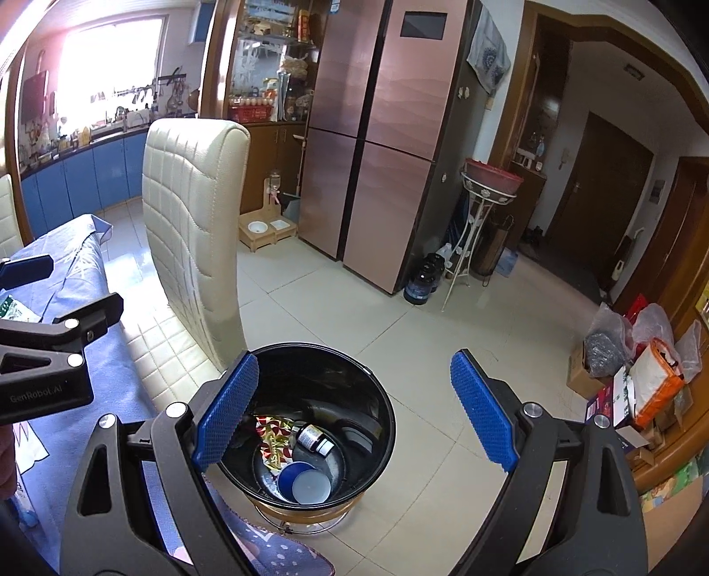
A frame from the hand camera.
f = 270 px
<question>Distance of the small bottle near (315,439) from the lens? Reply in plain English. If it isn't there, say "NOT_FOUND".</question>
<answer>The small bottle near (315,439) is at a depth of 17.2 inches.</answer>
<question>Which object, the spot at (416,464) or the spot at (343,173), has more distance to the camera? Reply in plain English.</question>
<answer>Between the spot at (416,464) and the spot at (343,173), the greater distance from the camera belongs to the spot at (343,173).</answer>
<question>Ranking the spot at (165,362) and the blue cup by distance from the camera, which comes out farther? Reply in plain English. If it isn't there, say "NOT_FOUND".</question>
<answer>Of the spot at (165,362) and the blue cup, the one sitting further away is the spot at (165,362).</answer>
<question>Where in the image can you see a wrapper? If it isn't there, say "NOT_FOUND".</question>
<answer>(273,441)</answer>
